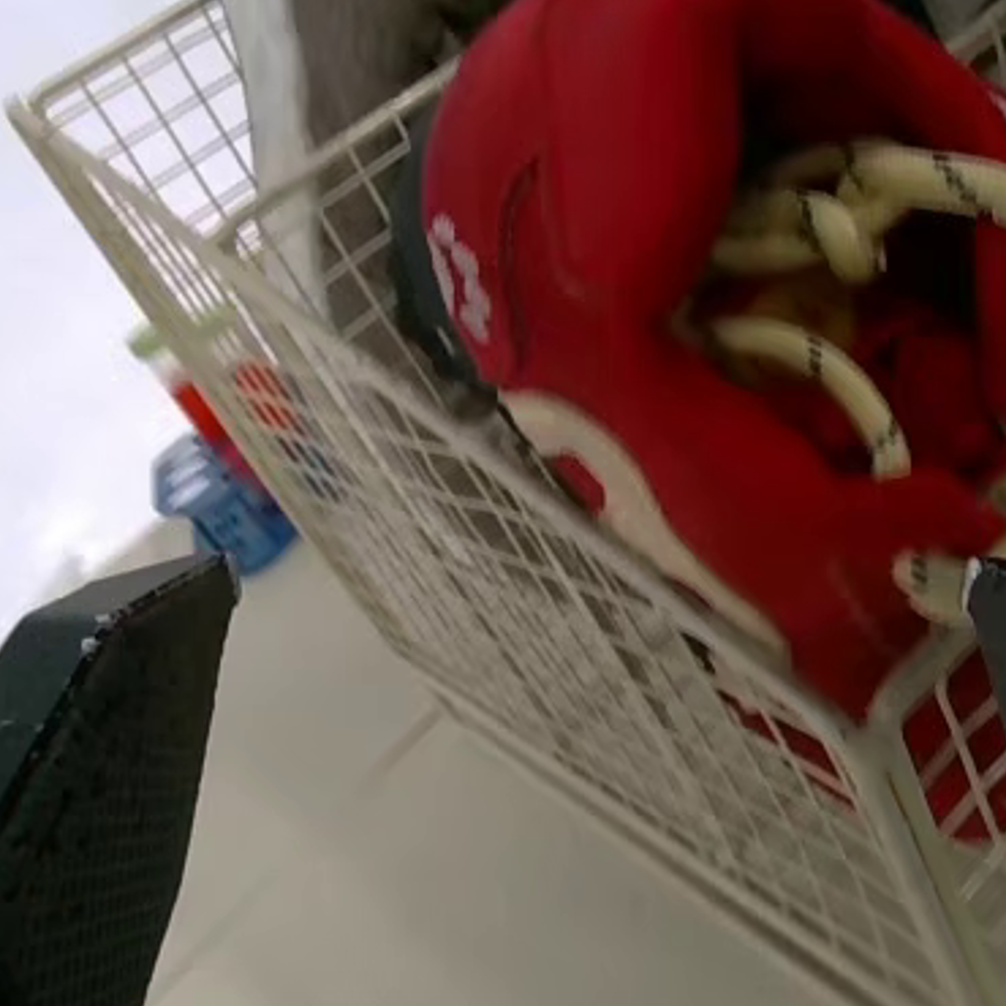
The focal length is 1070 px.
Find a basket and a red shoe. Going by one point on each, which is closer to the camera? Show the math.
Basket: pixel (961, 931), depth ≈ 15.5 cm
Red shoe: pixel (610, 110), depth ≈ 11.9 cm
Compare the depths: 11.9 < 15.5
Closer to the camera: red shoe
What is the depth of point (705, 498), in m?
0.127
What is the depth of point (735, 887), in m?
0.251
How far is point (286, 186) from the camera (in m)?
0.233
